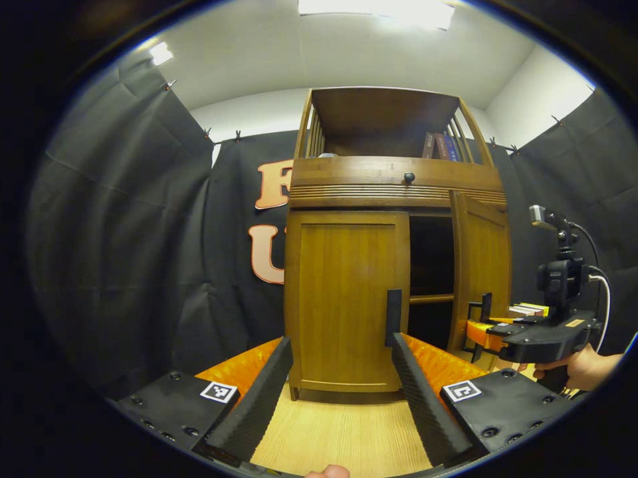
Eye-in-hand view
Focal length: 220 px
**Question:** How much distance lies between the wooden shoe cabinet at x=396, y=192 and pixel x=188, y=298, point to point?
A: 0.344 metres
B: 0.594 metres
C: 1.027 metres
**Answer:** C: 1.027 metres

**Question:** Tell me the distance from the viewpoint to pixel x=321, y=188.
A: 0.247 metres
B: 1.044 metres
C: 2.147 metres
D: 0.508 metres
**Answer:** D: 0.508 metres

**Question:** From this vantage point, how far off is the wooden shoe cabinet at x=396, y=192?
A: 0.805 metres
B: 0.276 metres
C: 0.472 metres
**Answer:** C: 0.472 metres

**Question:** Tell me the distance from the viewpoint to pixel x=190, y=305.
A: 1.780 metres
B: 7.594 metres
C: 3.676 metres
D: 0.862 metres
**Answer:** D: 0.862 metres

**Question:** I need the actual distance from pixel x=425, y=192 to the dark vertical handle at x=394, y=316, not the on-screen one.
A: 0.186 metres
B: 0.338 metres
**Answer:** B: 0.338 metres

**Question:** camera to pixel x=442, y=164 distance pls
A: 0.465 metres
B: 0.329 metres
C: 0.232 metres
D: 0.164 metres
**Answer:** A: 0.465 metres

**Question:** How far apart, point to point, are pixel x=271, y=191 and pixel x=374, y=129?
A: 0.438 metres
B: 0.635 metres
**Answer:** B: 0.635 metres

